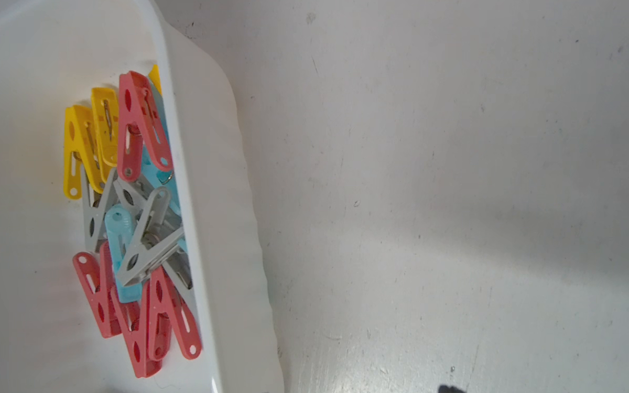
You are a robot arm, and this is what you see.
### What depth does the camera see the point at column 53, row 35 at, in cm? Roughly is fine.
approximately 18 centimetres

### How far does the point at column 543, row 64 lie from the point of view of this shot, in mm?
approximately 150 millimetres

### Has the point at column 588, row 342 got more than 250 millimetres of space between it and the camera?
no

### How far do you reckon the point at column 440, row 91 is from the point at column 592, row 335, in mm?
approximately 116 millimetres

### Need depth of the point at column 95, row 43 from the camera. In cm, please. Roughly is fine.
approximately 19 centimetres

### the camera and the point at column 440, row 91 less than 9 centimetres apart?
no

